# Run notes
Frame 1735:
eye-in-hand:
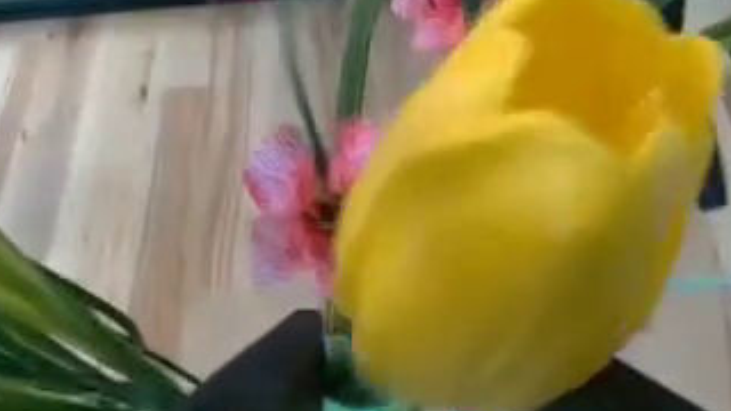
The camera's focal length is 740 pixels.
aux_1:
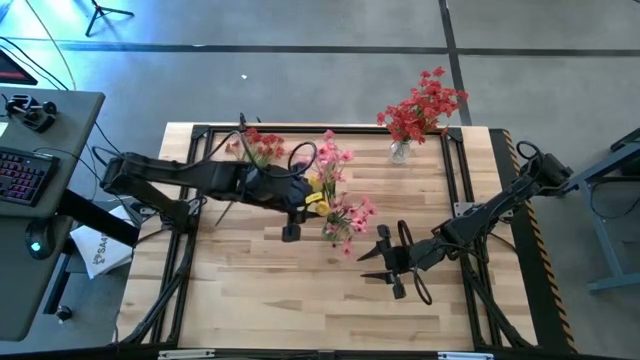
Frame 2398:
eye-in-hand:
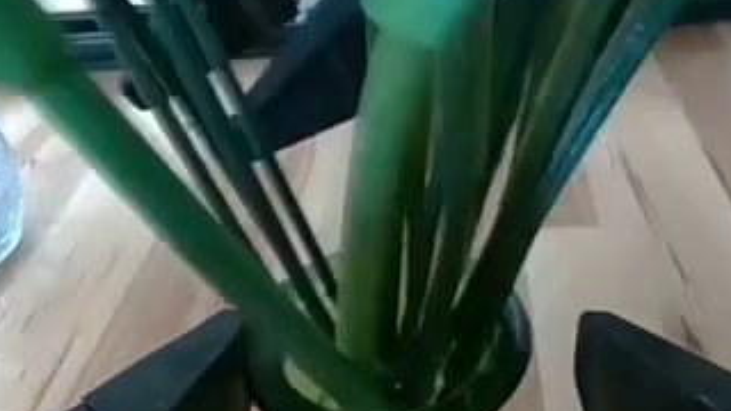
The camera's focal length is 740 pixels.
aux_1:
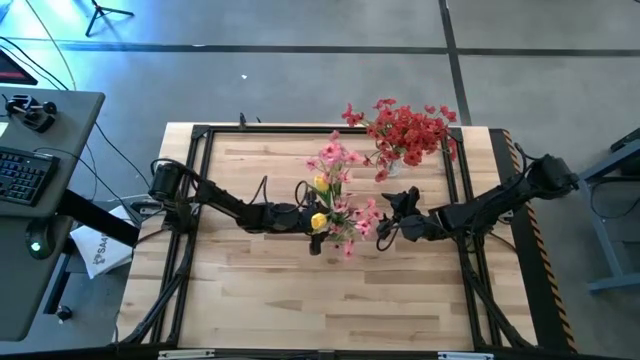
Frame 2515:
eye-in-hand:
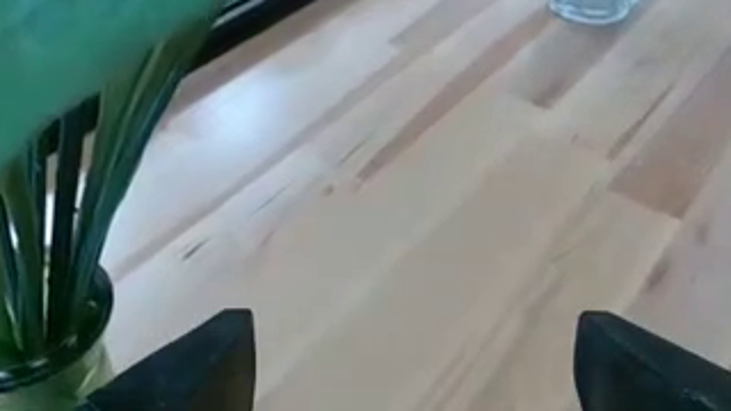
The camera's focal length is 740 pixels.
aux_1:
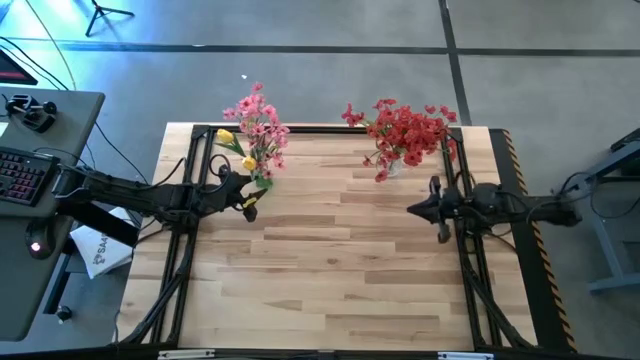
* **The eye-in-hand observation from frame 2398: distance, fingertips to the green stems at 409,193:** 0.037 m
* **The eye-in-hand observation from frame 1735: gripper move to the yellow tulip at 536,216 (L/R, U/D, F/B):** right by 0.006 m, up by 0.033 m, back by 0.033 m
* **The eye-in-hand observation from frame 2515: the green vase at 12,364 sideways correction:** left by 0.072 m
